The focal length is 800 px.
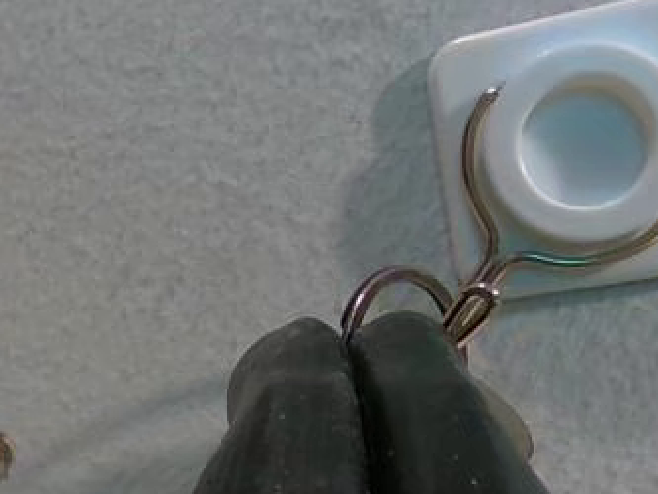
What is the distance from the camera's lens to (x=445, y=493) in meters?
0.06

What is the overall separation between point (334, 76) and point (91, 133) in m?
0.05

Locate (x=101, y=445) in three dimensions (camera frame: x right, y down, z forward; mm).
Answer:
(-46, 40, 157)

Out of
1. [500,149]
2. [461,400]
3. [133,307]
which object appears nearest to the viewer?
[461,400]

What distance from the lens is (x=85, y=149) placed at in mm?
158

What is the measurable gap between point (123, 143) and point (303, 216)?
0.04m

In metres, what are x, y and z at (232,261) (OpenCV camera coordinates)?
(-0.019, 0.003, 0.153)

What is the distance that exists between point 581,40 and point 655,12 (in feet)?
0.04

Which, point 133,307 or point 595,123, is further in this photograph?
point 133,307

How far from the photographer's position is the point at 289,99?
0.15 metres

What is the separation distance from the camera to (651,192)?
13.0cm

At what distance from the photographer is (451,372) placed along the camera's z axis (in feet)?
0.26

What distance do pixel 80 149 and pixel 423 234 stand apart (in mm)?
70

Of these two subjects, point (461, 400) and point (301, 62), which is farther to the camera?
point (301, 62)

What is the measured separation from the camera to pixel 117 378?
156 millimetres

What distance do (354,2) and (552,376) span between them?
0.248 feet

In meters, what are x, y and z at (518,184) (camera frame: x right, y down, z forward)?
(0.030, -0.010, 0.133)

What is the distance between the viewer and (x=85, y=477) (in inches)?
6.19

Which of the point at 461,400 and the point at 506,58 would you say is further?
the point at 506,58

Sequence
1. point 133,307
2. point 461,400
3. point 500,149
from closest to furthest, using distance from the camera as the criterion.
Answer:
point 461,400 → point 500,149 → point 133,307

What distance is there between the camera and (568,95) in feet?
0.44

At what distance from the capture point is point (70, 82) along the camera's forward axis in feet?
0.52

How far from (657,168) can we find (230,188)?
0.242 feet
